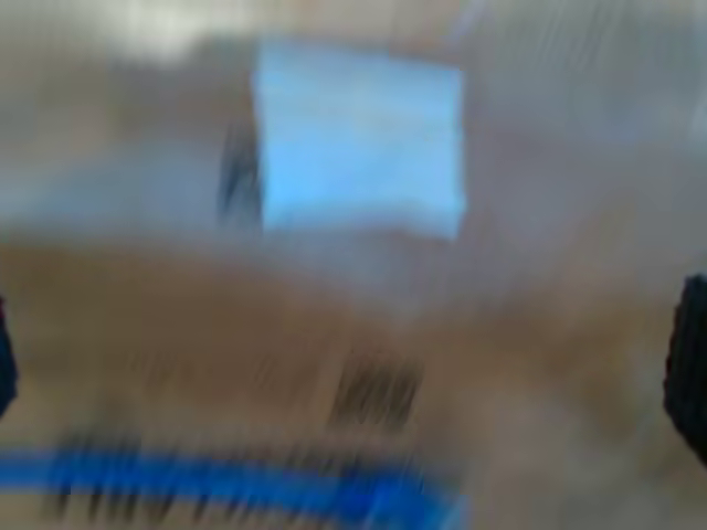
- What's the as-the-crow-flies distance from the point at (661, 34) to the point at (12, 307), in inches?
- 10.6 inches
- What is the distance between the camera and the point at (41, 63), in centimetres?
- 23.5 centimetres
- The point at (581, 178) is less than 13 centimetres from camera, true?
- no
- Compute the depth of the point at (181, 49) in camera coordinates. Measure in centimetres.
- 24.0 centimetres
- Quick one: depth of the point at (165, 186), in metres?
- 0.250 metres
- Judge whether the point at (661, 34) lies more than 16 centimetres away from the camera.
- yes
